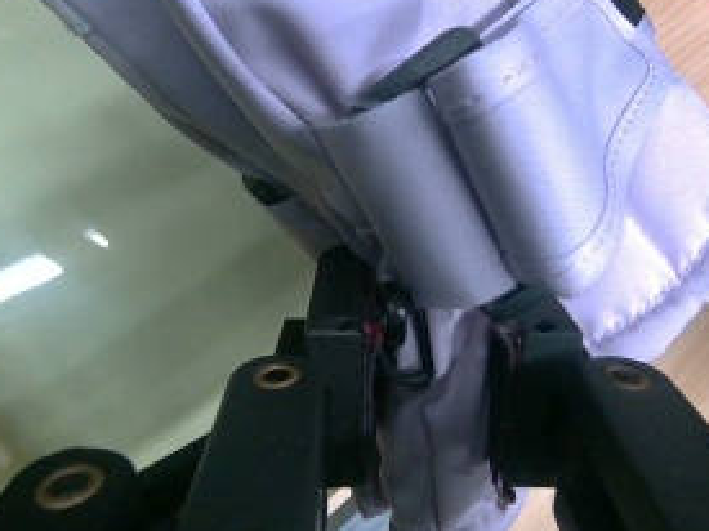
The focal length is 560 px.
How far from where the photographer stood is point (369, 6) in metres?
0.069

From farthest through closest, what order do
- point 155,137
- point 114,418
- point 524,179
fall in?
point 155,137
point 114,418
point 524,179

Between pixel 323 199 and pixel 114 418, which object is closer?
pixel 323 199

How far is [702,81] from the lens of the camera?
0.354 metres

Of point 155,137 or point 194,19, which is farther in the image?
point 155,137

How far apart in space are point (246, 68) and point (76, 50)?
0.220m

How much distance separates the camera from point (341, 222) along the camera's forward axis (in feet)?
0.295

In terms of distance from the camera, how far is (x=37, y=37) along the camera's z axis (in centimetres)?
24.6

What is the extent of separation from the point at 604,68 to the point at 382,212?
0.132 feet

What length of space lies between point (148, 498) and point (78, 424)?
6.64 inches

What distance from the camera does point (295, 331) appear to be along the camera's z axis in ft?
0.295

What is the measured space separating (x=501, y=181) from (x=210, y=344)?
7.27 inches

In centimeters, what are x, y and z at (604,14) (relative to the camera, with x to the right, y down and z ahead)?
(3.8, -3.8, 8.3)

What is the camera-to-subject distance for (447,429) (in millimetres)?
86

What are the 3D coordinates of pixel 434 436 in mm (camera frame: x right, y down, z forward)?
(12, 26, 85)

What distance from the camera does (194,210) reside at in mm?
244

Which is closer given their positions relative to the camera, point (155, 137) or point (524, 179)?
point (524, 179)

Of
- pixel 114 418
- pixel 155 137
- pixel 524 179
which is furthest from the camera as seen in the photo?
pixel 155 137

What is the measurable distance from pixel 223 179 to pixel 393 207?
0.192m

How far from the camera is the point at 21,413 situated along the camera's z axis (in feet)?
0.674

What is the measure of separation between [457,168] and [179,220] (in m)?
0.192

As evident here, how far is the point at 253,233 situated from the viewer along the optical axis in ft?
0.815

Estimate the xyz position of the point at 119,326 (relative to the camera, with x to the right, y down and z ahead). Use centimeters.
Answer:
(-9.3, 2.4, 22.3)
